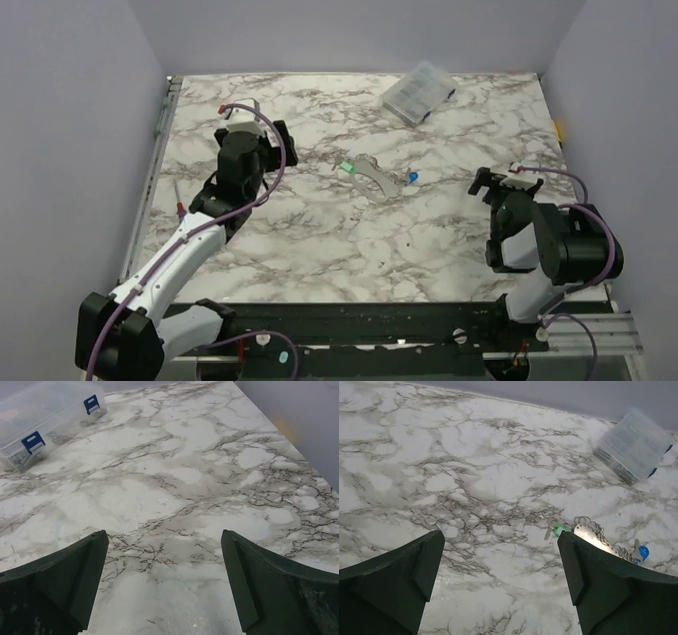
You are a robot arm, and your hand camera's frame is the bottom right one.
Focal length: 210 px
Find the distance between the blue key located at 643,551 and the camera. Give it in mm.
426
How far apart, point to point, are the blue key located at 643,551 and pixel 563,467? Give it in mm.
245
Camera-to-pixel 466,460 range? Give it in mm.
420
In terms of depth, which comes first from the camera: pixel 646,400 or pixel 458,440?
pixel 458,440
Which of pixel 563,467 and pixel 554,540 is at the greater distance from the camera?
pixel 563,467
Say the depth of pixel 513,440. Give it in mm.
469
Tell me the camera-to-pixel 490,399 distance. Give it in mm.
505
